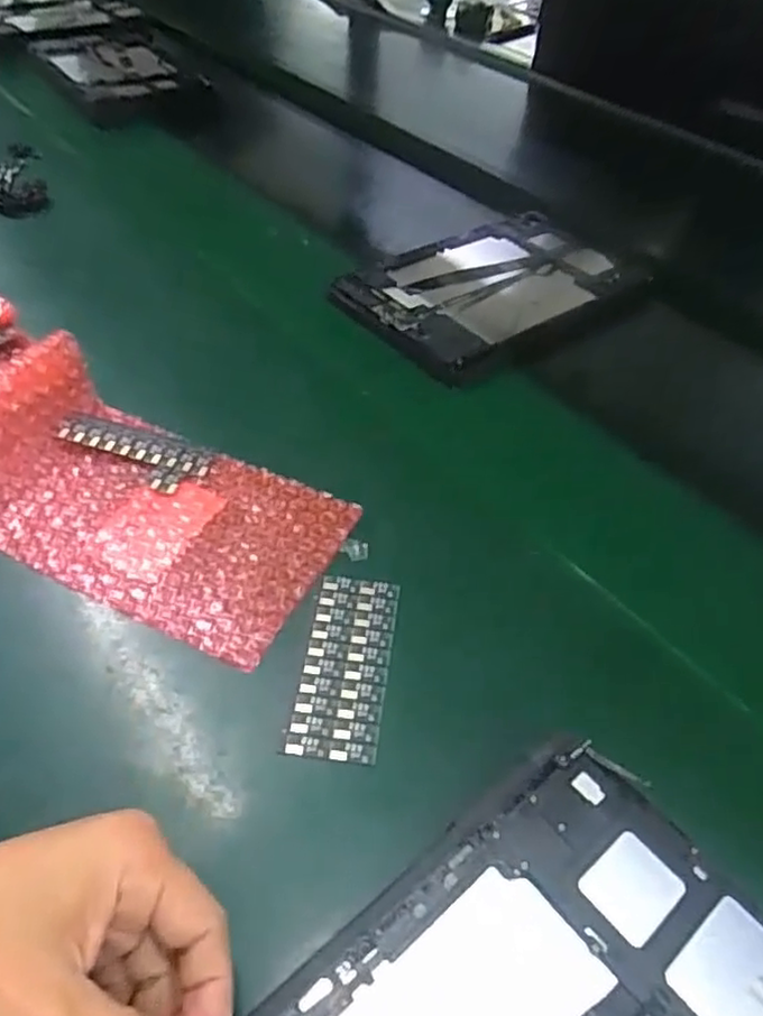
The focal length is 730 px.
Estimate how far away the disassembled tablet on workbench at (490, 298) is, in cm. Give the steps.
Edges: (331, 300), (650, 279)
Physical span ≈ 26.4 cm
Span in pixels = √((650 - 331)² + (300 - 279)²) = 320 px
Distance = focal length · physical span / span in pixels = 730 · 26.4 / 320 = 60.2 cm
